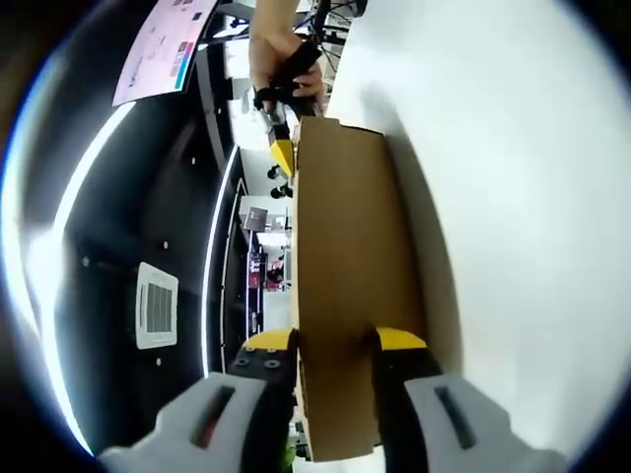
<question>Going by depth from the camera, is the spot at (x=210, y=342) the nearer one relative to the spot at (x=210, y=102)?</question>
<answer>No.</answer>
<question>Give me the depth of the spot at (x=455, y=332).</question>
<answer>Approx. 0.103 metres.</answer>
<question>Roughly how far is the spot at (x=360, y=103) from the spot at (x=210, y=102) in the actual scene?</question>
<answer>Approx. 4.544 metres.</answer>
